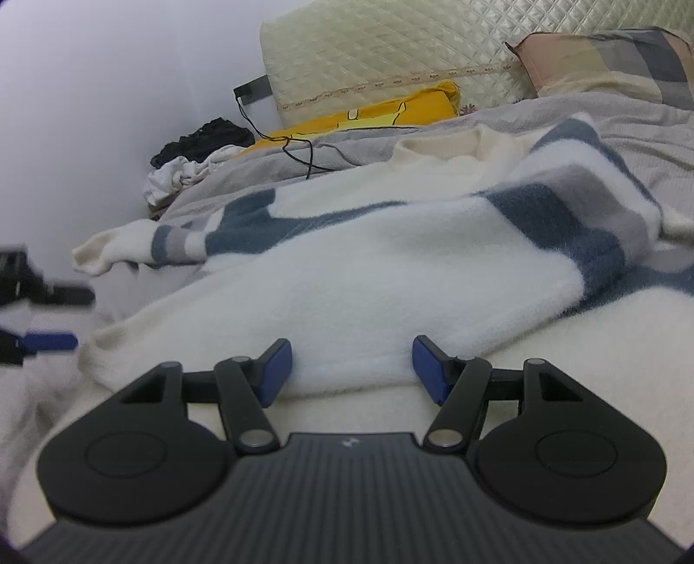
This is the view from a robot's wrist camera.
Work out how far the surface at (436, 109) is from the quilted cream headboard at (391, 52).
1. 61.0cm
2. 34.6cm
2. 34.6cm
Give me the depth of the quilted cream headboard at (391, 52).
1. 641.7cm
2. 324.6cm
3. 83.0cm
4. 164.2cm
3. 83.0cm
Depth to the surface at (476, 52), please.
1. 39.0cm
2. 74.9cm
2. 74.9cm
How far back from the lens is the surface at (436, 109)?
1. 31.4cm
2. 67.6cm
2. 67.6cm
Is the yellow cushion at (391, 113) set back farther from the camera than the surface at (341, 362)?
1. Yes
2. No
1. Yes
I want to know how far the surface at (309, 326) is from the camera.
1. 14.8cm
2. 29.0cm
1. 14.8cm
